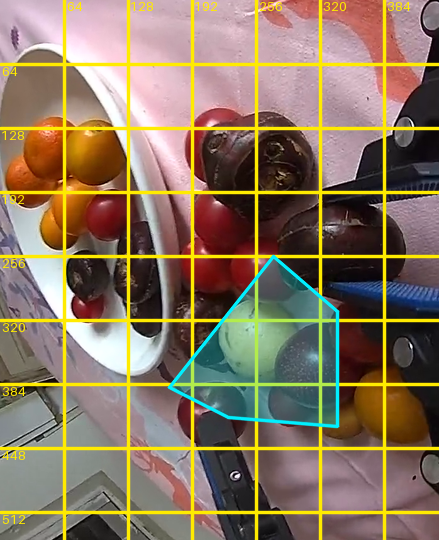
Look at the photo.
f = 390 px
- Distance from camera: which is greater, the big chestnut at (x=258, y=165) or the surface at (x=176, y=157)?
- The surface at (x=176, y=157), I'd say.
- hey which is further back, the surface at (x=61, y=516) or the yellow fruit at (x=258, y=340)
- I'd go with the surface at (x=61, y=516).
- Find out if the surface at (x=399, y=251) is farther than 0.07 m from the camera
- yes
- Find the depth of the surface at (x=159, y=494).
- Looks like 1.230 m.
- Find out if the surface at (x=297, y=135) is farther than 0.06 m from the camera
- yes
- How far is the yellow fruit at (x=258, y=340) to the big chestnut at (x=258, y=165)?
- ~0.085 m
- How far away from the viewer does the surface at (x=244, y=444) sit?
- Close to 0.283 m.
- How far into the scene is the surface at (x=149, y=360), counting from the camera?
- It's about 0.254 m away.
